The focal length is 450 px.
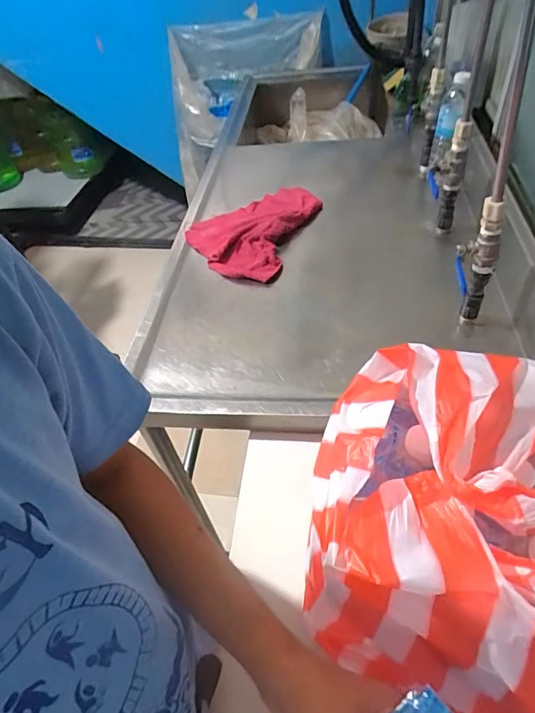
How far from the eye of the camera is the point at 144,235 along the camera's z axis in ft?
7.97

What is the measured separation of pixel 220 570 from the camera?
0.37 metres

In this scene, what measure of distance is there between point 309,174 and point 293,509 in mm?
824

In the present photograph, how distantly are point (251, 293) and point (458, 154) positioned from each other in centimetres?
40.5

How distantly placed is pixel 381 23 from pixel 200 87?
656 mm

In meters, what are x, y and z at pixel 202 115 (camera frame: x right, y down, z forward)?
(-0.223, -0.825, 1.555)

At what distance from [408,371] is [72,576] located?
310 mm

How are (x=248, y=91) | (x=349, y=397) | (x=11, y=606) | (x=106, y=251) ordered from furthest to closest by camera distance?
(x=106, y=251)
(x=248, y=91)
(x=349, y=397)
(x=11, y=606)

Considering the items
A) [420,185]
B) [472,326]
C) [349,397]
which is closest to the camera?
[349,397]

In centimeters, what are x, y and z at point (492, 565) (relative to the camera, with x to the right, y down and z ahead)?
(14.9, 13.8, 30.0)

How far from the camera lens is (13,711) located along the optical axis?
0.748ft

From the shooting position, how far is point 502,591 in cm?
29.0

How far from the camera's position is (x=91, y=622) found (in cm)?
26.1

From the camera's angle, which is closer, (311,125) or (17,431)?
(17,431)

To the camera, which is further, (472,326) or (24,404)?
(472,326)

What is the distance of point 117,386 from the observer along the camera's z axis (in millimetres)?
367

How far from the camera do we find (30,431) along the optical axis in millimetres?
244

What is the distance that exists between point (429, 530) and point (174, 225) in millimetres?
2262

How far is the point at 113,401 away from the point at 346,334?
434 mm

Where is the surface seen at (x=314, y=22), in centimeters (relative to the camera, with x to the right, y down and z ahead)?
(13.5, -95.9, 130.4)

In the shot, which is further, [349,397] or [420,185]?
[420,185]

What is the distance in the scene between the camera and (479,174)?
35.91 inches

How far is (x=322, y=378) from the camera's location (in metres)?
0.66
